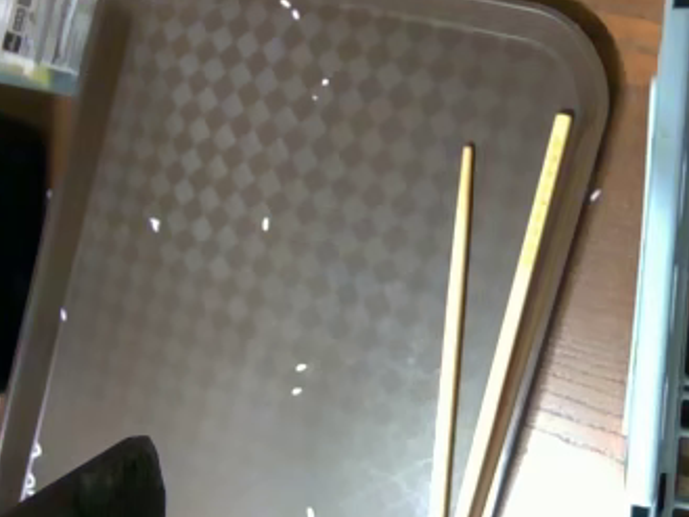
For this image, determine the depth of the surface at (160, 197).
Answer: 16.4 inches
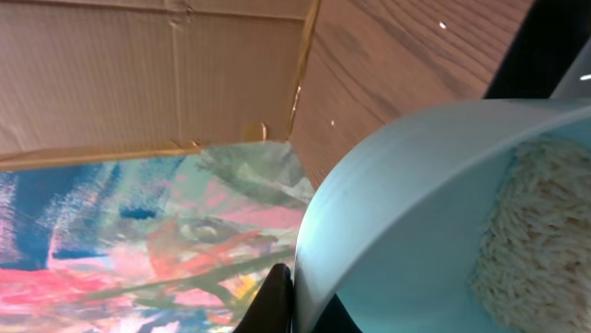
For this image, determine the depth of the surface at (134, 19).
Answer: 13.9 inches
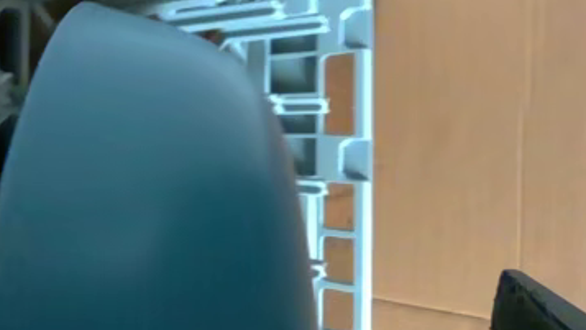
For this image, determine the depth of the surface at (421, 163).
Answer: 23.4 inches
